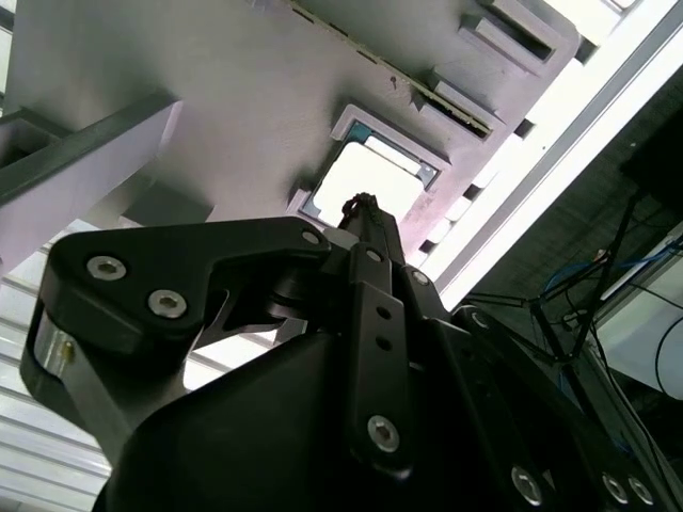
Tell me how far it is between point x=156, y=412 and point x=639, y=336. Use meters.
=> 1.451 meters.
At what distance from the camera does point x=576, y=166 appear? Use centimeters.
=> 21.4 centimeters.
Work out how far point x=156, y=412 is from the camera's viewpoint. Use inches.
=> 2.4 inches.
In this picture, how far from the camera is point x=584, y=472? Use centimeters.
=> 8.1 centimeters.
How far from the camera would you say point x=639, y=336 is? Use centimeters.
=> 119.3 centimeters.
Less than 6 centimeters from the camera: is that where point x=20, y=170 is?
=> No.
